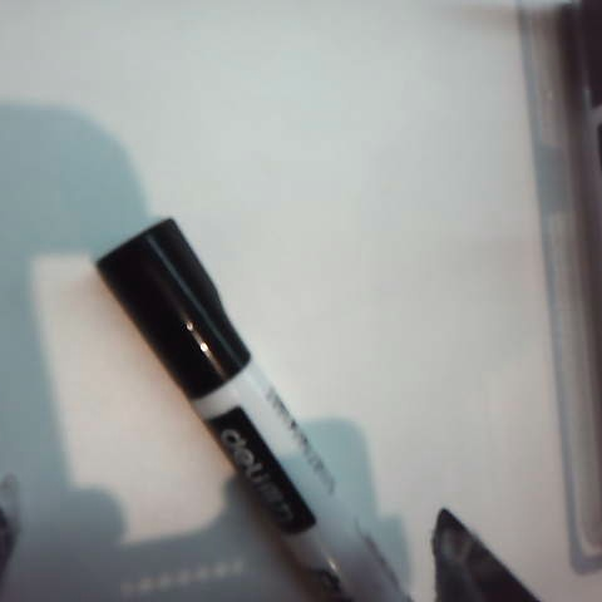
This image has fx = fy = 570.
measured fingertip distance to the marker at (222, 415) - 2.0 centimeters.
